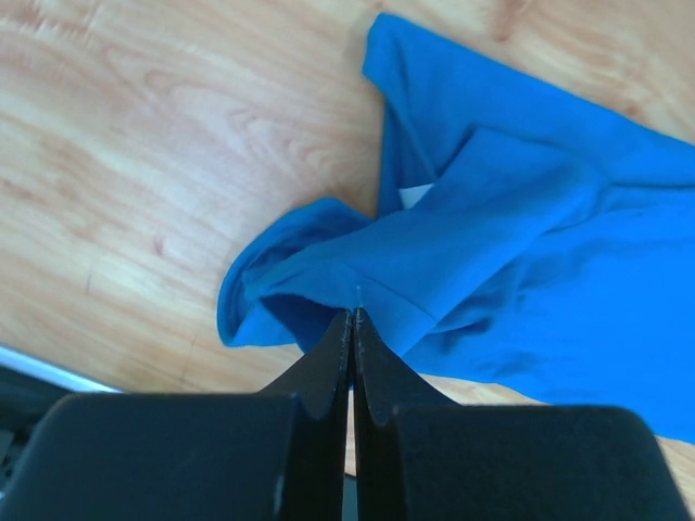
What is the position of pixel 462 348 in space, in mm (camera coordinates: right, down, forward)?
(62, 49, 244)

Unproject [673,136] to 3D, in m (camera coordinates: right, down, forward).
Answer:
(0.187, -0.075, 0.246)

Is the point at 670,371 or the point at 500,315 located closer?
the point at 500,315

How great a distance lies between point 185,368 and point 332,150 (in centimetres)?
15.0

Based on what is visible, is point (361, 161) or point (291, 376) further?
point (361, 161)

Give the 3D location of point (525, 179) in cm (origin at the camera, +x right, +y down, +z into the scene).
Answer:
(9.2, -4.6, 22.9)

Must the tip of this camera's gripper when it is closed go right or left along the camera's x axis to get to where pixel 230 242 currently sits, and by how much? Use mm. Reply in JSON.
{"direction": "left", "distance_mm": 66}

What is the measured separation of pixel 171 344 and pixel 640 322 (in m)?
0.288

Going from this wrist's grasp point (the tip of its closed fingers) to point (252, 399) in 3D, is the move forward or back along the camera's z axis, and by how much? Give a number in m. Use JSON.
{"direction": "back", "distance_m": 0.116}

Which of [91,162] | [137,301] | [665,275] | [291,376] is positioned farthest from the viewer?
[665,275]

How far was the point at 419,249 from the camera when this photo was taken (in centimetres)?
20.8

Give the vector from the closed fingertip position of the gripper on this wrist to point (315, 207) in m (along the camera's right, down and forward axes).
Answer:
(-0.020, -0.050, 0.076)

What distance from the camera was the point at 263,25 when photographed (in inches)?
8.06

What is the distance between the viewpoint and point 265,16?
0.669 feet

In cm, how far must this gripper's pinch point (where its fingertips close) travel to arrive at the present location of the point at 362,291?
6.2

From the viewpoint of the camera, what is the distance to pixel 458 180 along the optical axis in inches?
8.97

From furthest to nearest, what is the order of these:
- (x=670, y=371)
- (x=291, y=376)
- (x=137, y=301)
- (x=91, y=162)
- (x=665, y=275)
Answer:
(x=670, y=371) → (x=665, y=275) → (x=137, y=301) → (x=91, y=162) → (x=291, y=376)

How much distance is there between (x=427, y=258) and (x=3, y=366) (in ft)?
0.780

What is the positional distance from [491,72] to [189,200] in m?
0.171

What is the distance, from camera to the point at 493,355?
0.256 metres

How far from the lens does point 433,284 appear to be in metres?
0.209

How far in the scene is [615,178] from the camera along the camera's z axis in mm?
240

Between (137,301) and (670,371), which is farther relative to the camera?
(670,371)

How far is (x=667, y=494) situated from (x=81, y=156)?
0.820ft

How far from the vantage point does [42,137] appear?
20.5 cm

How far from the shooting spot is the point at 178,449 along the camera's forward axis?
3.1cm

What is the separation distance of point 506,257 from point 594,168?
7.7 centimetres
